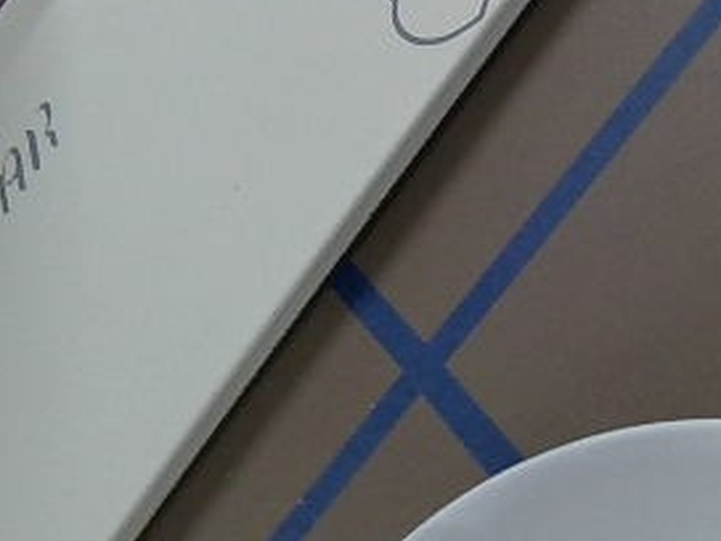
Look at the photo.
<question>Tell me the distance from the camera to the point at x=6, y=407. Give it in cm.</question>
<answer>46.1 cm</answer>
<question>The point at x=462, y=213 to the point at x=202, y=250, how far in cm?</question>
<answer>10.8 cm</answer>
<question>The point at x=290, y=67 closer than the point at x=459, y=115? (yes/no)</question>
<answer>no</answer>
